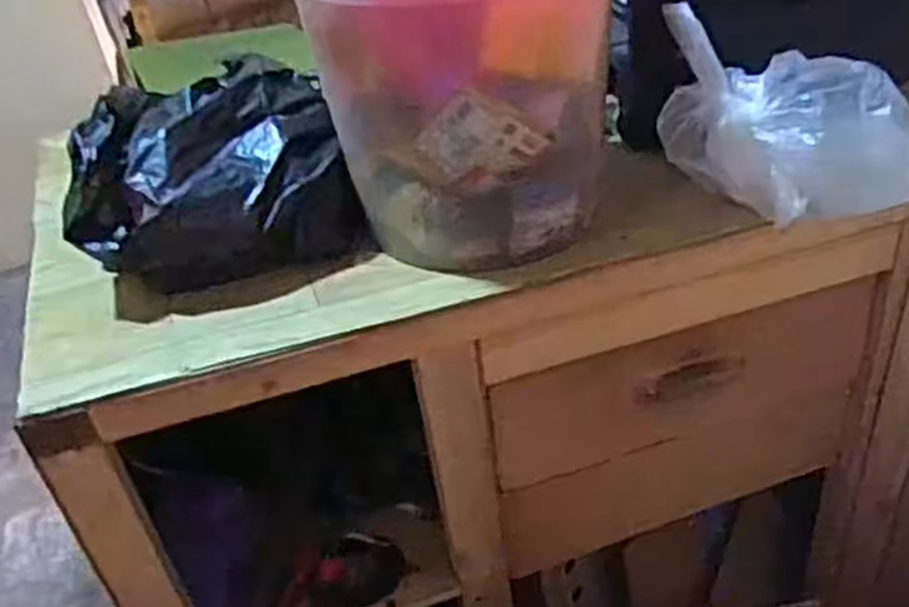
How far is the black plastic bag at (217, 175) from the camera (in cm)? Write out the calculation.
Edge pixels: (62, 226), (344, 157)
True size ~ 23.9 cm
Apparent size = sqrt((344 - 62)**2 + (226 - 157)**2) = 290 px
Focal length ~ 920 px
Distance from the camera = focal length * true size / apparent size = 920 * 23.9 / 290 = 75.8 cm
